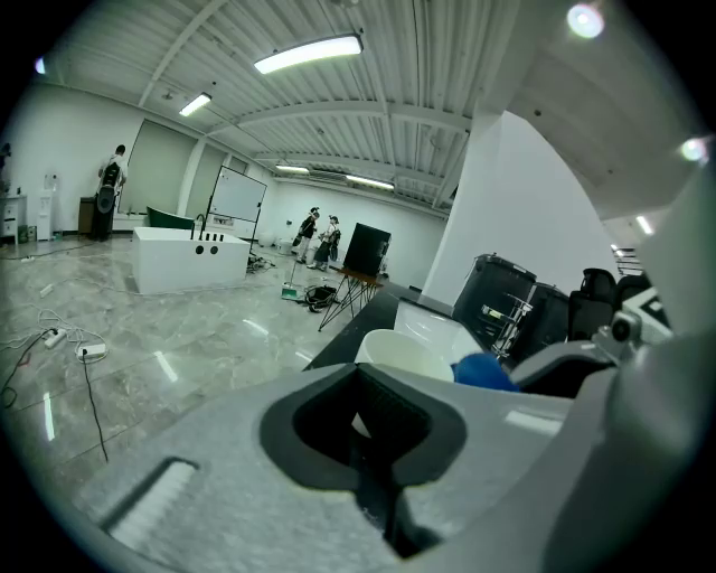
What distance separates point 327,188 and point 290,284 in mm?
3312

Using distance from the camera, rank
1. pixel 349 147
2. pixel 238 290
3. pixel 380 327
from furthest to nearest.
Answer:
pixel 349 147, pixel 238 290, pixel 380 327

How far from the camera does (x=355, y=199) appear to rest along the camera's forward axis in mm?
4395

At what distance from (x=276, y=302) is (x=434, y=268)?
6.544 feet

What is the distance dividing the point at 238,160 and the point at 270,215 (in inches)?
78.64

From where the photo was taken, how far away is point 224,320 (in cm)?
141.4

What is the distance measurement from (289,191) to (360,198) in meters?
2.263

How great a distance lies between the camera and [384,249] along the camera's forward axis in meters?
1.716

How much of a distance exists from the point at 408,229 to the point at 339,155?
8.497 feet

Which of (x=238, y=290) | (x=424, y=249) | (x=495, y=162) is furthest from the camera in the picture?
(x=424, y=249)

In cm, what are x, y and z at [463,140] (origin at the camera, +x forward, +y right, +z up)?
(178.1, 154.8, 212.1)

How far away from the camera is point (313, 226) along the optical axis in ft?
14.944

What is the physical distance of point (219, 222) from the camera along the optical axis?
12.634ft

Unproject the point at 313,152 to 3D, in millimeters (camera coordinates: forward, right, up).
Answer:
(3607, -1138, 3384)

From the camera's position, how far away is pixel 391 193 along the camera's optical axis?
4.256m

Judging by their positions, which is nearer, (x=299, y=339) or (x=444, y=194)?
(x=299, y=339)

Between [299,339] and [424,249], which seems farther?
[424,249]

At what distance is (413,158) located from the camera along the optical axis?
279.5 centimetres

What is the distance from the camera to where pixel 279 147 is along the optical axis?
3445 millimetres

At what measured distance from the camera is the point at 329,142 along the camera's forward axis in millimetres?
3011

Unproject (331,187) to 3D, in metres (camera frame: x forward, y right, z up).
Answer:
(4.418, -0.760, 2.788)

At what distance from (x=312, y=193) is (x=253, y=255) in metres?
2.644

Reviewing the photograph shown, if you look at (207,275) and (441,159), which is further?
(441,159)
